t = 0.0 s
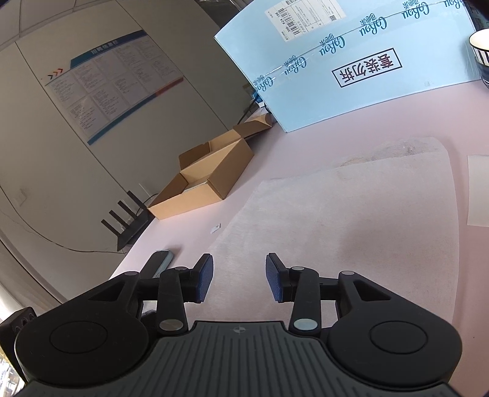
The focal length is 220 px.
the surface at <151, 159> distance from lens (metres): 1.720
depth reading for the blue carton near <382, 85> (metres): 0.301
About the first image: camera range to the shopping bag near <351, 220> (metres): 0.198
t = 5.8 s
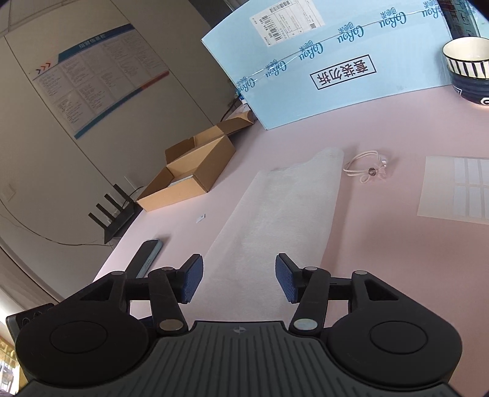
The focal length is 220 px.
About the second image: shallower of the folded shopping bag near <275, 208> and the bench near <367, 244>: bench
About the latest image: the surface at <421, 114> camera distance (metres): 0.232
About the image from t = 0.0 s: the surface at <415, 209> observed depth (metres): 0.152
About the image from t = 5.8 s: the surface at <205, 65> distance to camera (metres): 2.292
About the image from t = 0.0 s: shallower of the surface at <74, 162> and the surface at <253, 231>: surface at <253, 231>
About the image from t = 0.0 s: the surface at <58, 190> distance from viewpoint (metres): 1.198
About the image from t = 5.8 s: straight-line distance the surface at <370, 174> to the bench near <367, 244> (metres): 0.096
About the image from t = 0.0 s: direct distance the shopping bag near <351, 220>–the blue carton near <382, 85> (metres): 0.287
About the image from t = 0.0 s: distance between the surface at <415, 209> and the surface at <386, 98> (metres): 0.277
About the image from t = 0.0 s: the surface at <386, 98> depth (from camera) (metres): 0.311
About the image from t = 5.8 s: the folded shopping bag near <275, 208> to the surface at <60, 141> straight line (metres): 1.670
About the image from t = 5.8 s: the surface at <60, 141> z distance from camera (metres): 1.220
